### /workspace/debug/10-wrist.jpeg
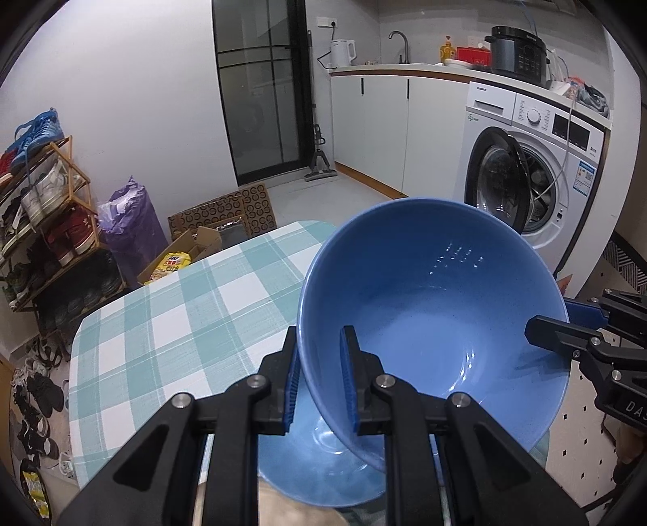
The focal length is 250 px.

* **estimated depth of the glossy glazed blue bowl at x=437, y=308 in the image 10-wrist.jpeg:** 181 millimetres
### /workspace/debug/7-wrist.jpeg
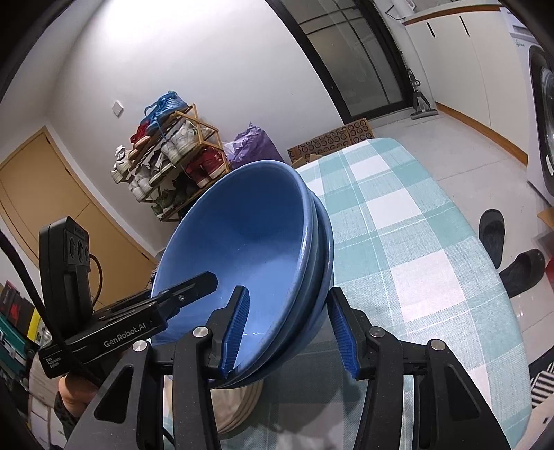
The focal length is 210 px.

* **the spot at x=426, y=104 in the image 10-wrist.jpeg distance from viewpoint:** 994 millimetres
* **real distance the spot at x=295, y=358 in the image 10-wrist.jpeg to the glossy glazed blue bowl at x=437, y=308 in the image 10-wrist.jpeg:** 132 millimetres
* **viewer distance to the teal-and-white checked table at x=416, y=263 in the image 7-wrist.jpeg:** 229 millimetres
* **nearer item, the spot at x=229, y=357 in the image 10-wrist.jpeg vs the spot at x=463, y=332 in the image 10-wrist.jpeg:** the spot at x=463, y=332 in the image 10-wrist.jpeg
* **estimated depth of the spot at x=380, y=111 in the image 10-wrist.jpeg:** 1292 millimetres
